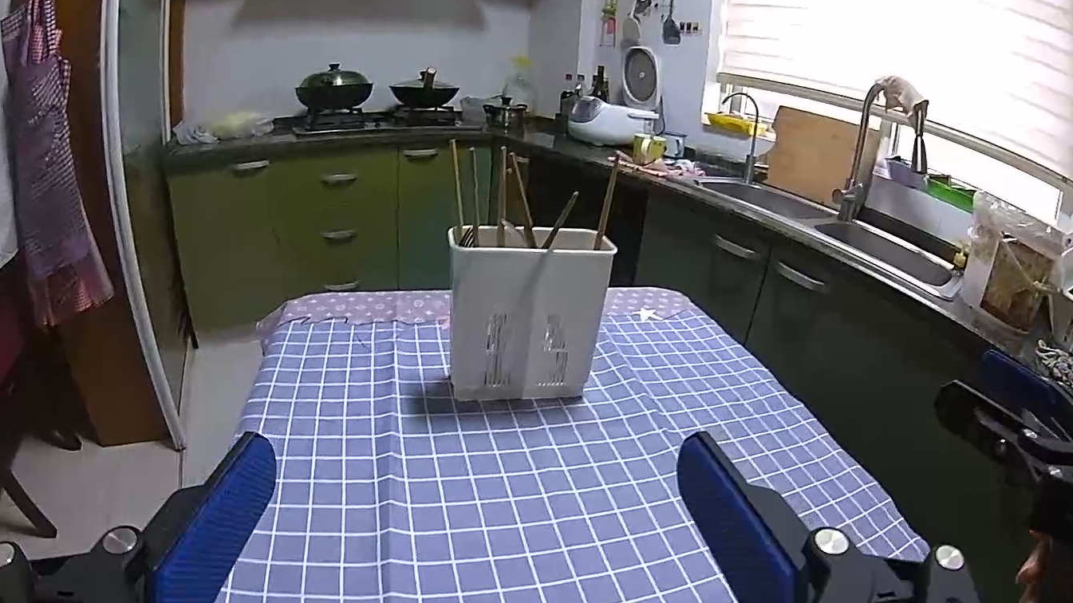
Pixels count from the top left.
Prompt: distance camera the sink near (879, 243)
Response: Roughly 89.3 cm.

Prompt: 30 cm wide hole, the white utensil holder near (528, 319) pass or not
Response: yes

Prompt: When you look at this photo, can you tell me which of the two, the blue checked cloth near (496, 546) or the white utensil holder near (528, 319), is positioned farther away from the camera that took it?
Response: The white utensil holder, I'd say.

